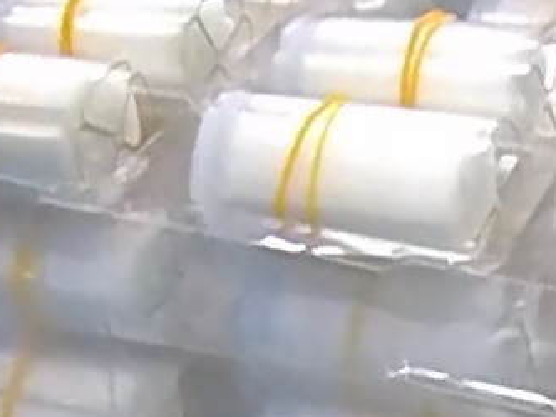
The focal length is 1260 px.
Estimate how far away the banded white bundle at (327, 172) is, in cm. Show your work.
Opposite edges: (191, 155), (499, 188)
Physical size ≈ 6.9 cm
Size in the image = √((499 - 191)² + (188 - 155)²) = 310 px
Depth = focal length × physical size / size in the image = 1260 × 6.9 / 310 = 28.0 cm
